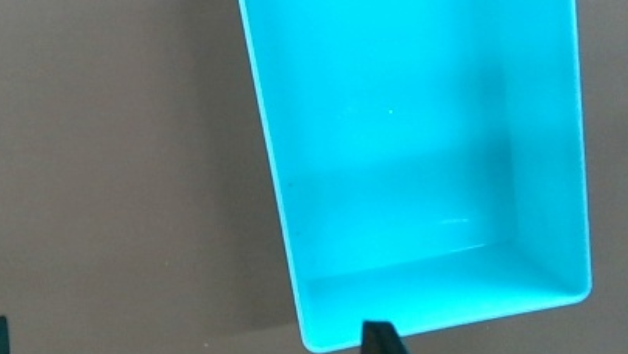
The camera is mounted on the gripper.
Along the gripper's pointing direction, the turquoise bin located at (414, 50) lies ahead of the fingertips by 38 centimeters.
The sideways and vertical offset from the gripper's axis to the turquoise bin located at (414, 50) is 18 centimeters right and 7 centimeters up.
